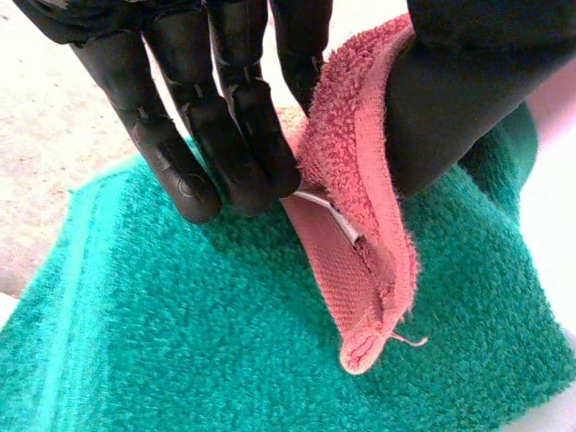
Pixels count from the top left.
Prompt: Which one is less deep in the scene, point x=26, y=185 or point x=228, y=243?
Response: point x=228, y=243

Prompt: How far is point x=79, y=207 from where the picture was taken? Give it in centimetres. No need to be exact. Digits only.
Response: 16

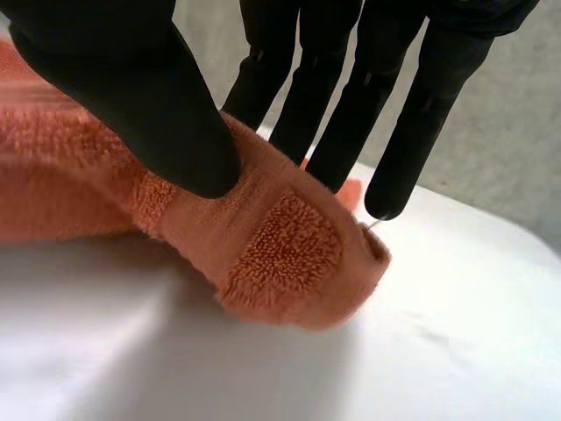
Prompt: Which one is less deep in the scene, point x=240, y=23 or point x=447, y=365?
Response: point x=447, y=365

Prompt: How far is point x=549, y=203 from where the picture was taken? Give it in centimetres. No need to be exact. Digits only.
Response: 53

